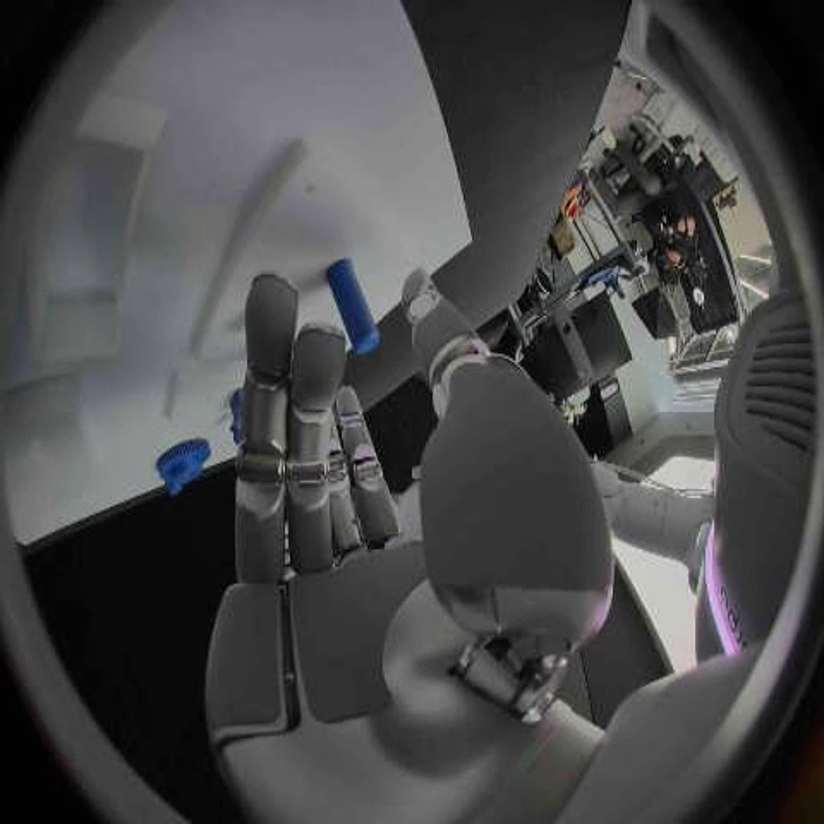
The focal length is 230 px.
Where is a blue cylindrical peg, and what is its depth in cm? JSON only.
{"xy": [354, 304], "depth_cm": 11.2}
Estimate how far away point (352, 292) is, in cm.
11.3
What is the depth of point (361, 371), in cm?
35.0
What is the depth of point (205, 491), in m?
0.501
